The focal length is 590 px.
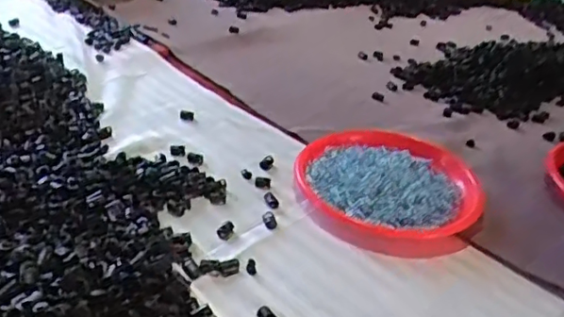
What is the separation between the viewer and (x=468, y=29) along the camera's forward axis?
1181 millimetres

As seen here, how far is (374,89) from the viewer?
3.064 ft

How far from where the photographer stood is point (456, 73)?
929mm

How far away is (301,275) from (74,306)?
0.744ft

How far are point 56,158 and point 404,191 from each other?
0.40 m

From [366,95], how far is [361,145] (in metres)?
0.19

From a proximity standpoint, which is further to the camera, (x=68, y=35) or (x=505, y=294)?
(x=68, y=35)

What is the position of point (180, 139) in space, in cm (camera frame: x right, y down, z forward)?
(-13.3, -2.5, 77.0)

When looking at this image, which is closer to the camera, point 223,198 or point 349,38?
point 223,198

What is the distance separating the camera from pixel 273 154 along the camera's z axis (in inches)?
29.49

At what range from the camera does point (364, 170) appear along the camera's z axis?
2.317 ft

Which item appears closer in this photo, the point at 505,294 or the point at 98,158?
the point at 505,294

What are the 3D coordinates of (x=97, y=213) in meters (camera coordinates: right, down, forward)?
(-0.183, 0.055, 0.582)

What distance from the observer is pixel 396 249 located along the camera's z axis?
2.039ft

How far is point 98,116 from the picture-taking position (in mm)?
792

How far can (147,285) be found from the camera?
0.49 meters

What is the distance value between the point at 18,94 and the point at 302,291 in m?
0.45

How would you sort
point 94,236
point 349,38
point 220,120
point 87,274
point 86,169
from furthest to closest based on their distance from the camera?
point 349,38, point 220,120, point 86,169, point 94,236, point 87,274

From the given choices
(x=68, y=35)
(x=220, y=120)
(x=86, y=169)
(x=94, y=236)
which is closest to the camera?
(x=94, y=236)

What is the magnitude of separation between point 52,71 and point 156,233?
36.4 cm

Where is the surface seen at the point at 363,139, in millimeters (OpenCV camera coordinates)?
(106, -25, 760)

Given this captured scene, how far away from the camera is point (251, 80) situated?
3.186 ft

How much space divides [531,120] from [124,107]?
570 millimetres
